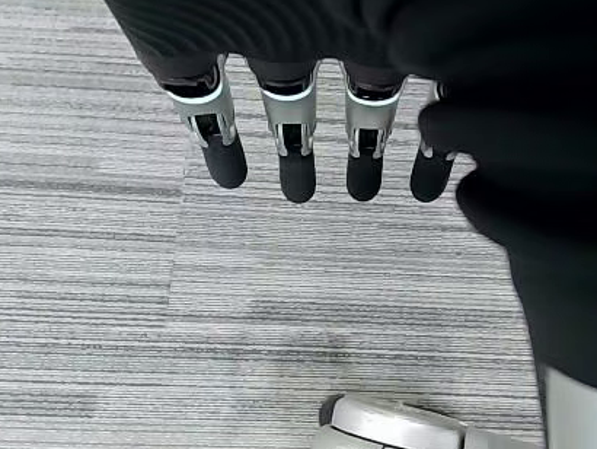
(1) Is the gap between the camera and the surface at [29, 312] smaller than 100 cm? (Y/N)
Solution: Y
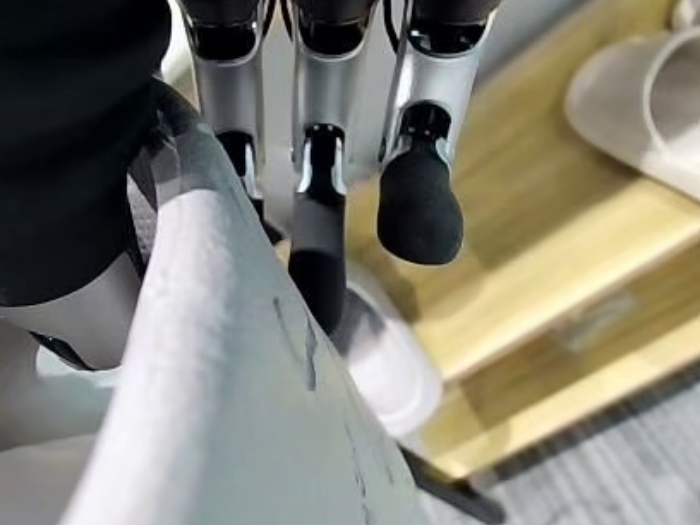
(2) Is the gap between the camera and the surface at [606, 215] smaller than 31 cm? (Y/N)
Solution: N
